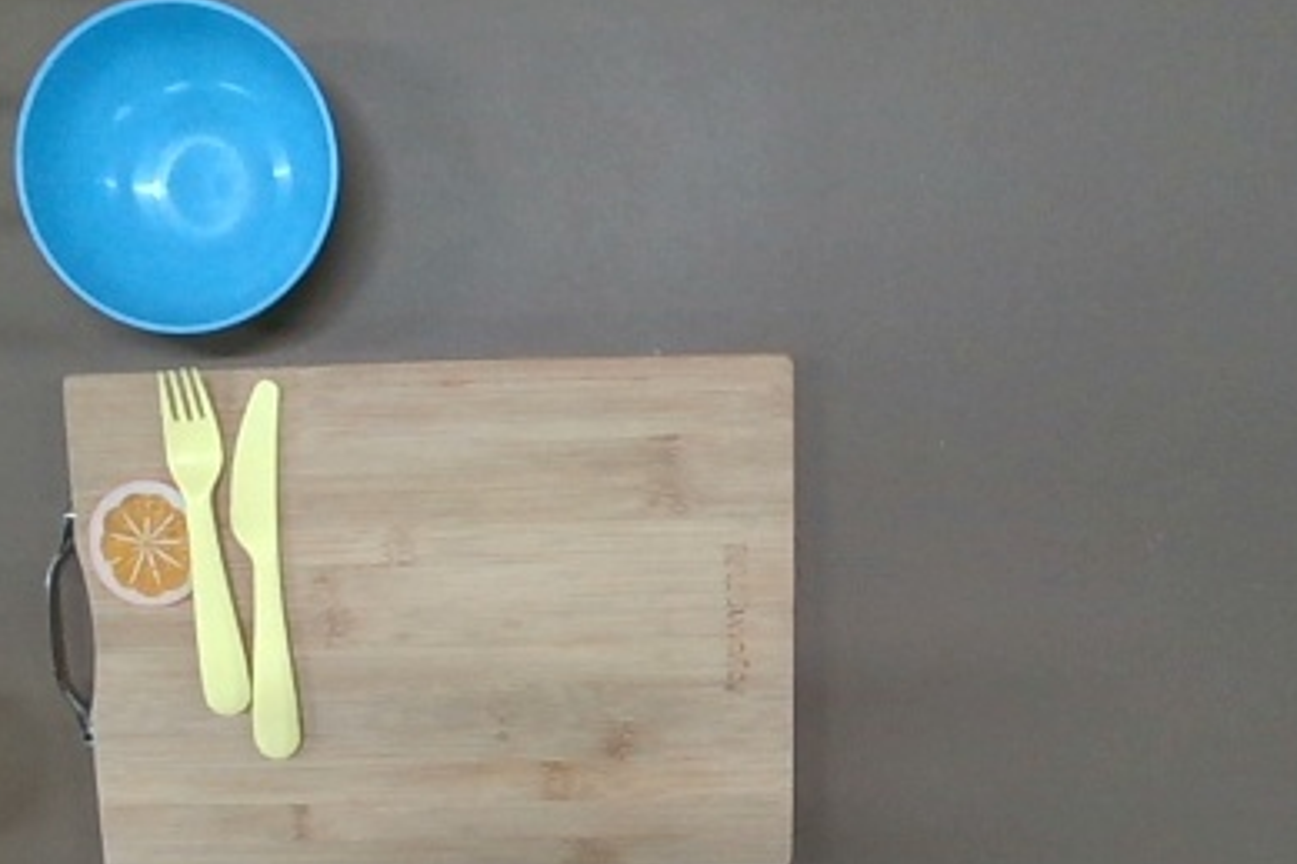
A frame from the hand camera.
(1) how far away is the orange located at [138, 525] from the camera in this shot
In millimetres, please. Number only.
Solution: 588
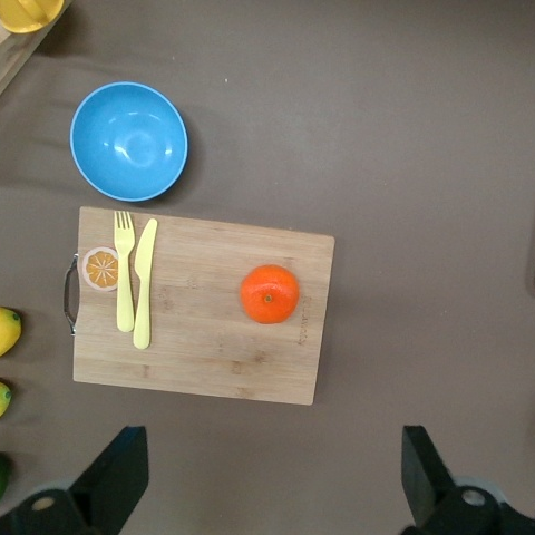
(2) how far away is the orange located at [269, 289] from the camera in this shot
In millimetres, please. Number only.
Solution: 517
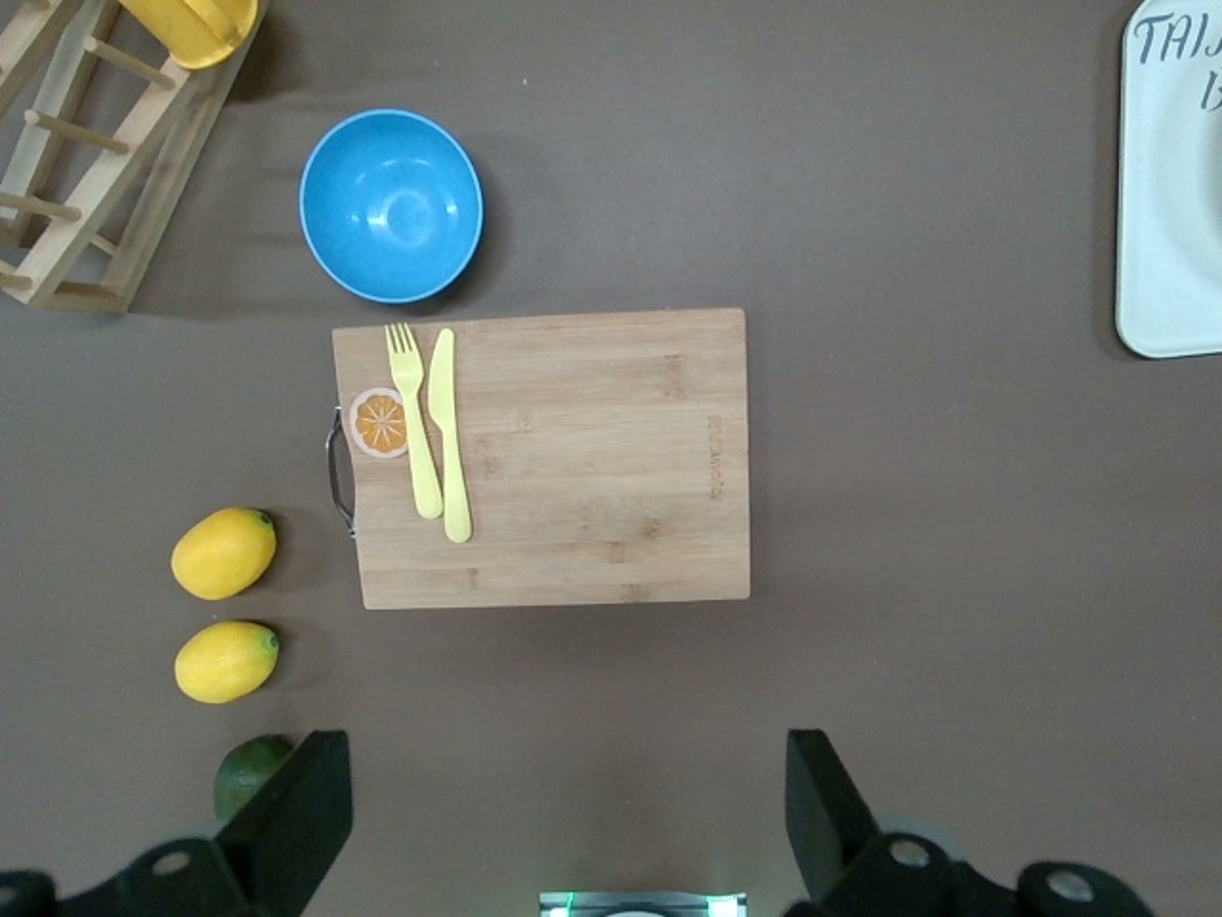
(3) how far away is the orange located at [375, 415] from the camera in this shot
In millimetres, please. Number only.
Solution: 597
